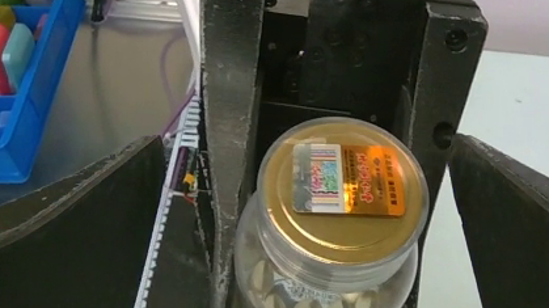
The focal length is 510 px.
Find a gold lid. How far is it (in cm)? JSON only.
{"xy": [334, 239], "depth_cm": 11.4}
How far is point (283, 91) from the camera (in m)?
0.21
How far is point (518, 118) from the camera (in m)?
0.76
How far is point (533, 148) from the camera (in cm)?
72.2
